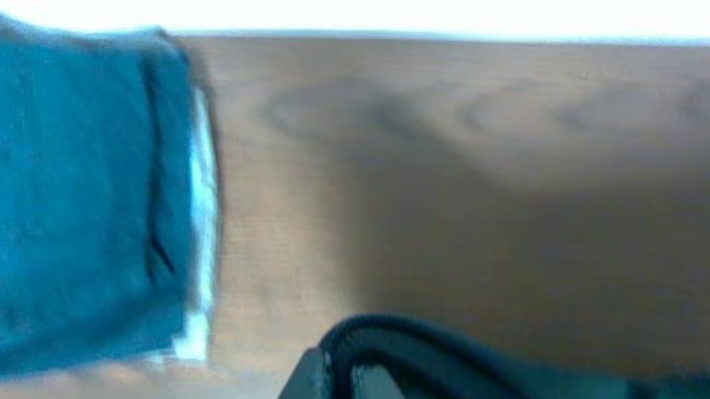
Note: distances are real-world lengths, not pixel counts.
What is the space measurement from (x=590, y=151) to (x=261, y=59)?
35.0cm

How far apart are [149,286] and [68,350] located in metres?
0.08

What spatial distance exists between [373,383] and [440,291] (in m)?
0.38

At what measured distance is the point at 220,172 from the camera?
46.6 cm

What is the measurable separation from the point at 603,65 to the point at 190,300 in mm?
483

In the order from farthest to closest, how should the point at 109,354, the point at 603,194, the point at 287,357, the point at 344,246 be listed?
the point at 603,194, the point at 344,246, the point at 287,357, the point at 109,354

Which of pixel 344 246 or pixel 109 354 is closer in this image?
pixel 109 354

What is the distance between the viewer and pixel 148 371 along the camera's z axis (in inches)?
16.08

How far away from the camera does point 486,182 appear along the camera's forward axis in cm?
48.4

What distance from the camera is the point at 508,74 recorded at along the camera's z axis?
1.713 ft

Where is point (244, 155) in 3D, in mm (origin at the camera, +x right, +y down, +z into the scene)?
(-107, -42, 473)

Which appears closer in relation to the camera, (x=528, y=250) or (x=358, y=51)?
(x=528, y=250)

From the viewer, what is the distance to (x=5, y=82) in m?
0.38

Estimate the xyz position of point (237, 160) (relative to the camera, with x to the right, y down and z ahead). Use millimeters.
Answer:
(-114, -38, 471)

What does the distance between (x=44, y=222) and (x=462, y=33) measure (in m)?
0.43

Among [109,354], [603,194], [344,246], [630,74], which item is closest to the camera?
[109,354]

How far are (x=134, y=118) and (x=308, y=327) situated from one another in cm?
22.8

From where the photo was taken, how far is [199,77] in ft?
1.62

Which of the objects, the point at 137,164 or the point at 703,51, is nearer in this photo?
the point at 137,164

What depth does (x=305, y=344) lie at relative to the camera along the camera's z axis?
0.43 meters

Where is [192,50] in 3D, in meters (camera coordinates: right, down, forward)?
(-0.170, -0.155, 0.503)

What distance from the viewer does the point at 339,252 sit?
0.45 meters

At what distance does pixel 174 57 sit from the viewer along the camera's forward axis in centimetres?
43.3
